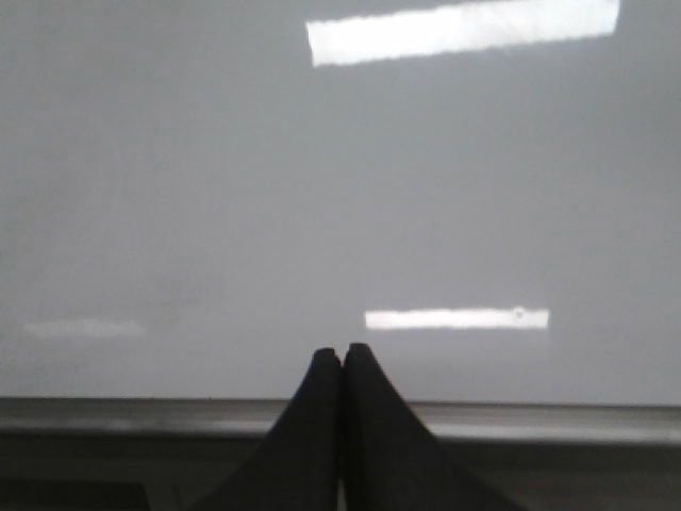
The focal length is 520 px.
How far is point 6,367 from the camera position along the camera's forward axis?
0.31 m

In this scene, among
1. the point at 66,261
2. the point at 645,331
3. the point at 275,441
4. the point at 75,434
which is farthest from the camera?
the point at 66,261

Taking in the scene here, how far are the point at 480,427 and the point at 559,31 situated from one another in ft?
0.73

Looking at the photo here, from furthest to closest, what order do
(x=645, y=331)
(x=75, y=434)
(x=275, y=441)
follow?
(x=75, y=434), (x=645, y=331), (x=275, y=441)

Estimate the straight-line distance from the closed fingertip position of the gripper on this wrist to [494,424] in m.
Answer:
0.17

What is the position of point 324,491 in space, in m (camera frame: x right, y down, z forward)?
(-0.003, 0.030, 0.064)

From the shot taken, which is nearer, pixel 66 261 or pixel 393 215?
pixel 393 215

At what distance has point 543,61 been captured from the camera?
0.29m

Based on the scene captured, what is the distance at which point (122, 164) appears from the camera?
328mm

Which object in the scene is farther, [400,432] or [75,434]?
[75,434]

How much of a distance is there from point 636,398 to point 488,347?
0.07 metres

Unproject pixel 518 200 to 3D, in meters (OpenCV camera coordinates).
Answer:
(0.093, -0.023, 0.280)

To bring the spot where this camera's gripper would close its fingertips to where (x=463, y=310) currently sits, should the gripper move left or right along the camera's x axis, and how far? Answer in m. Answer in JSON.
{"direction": "right", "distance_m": 0.062}

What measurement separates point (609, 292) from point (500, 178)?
0.08 meters

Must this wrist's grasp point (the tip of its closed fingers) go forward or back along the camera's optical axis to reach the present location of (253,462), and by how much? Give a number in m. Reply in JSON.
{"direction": "back", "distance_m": 0.045}

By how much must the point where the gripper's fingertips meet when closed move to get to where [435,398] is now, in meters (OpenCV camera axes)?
(0.046, 0.047, 0.150)

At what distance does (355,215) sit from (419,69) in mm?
95

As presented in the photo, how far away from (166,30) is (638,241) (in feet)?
1.01

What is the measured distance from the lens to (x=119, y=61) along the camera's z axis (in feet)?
1.13

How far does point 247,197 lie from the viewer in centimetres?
30.8

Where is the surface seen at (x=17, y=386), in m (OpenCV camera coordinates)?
(-0.192, 0.084, 0.309)

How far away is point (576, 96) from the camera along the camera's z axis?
28.7cm

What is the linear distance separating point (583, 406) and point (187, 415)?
0.670ft

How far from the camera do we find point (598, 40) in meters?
0.29

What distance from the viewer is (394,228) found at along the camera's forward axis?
11.37 inches

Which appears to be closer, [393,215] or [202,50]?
[393,215]

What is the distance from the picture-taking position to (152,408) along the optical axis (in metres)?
0.29
